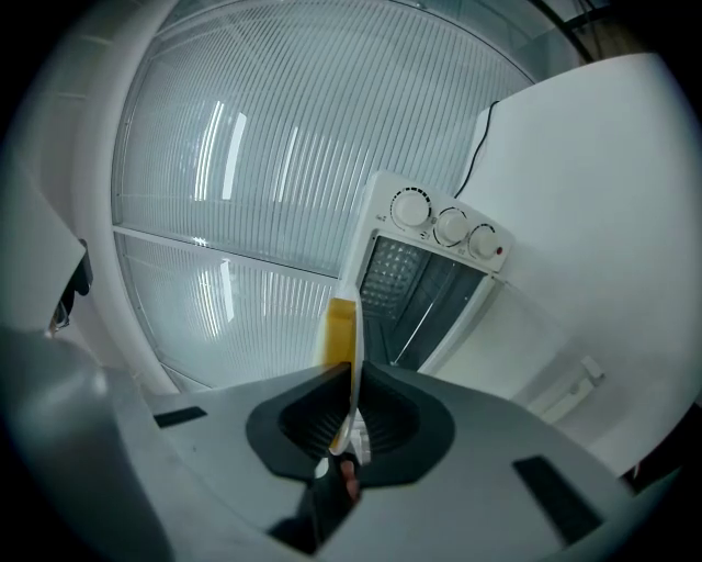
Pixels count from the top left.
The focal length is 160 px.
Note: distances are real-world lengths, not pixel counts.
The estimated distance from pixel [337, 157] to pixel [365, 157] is 8 cm.
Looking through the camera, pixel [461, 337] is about 29 cm away.
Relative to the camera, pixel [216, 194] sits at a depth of 40 cm.
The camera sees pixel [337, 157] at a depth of 39 cm.
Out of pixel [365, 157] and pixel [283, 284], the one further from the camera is pixel [283, 284].
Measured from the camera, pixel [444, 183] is 41 cm away.
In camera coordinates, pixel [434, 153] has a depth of 37 cm.
